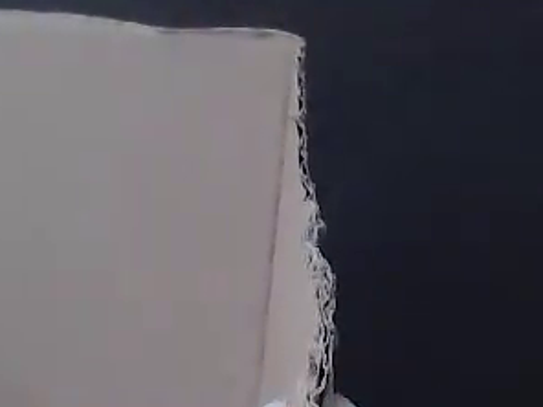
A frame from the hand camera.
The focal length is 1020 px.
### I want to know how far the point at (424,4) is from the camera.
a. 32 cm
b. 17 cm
a

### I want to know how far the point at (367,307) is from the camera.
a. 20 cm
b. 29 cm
b

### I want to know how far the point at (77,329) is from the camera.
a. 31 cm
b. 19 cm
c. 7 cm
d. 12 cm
b

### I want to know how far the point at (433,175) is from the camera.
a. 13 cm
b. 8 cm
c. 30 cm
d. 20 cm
c

